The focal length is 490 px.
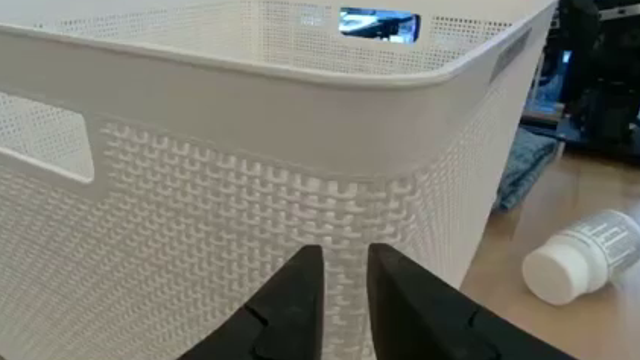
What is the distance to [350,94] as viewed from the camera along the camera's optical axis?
0.110 metres

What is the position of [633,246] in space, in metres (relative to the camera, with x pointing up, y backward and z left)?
(-0.053, -0.403, -0.249)

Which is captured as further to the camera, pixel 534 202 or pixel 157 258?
pixel 534 202

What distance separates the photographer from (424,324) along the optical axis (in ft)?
0.236

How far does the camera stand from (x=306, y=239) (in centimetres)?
13.3

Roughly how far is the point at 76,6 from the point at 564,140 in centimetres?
63.7

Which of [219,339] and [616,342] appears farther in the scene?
[616,342]

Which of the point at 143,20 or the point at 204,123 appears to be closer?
the point at 204,123

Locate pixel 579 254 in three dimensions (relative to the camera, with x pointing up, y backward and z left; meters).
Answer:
(-0.057, -0.382, -0.197)

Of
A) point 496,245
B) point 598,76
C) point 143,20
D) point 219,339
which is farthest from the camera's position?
point 598,76

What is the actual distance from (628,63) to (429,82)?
0.634 meters

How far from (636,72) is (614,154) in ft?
0.360

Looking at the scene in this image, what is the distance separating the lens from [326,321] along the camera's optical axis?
14.4 cm

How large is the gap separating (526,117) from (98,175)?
2.420 feet

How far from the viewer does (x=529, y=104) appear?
841 millimetres

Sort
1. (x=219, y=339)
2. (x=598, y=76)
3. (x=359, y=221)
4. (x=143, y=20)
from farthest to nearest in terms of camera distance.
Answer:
(x=598, y=76)
(x=143, y=20)
(x=359, y=221)
(x=219, y=339)

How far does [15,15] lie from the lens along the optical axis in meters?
0.255

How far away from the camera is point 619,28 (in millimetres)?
532

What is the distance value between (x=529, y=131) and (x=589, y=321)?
1.349ft

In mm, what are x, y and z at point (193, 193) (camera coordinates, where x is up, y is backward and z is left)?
(-4, -144, 37)

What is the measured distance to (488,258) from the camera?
0.445m

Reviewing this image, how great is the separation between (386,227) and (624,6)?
0.528 m

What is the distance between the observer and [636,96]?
65.5cm
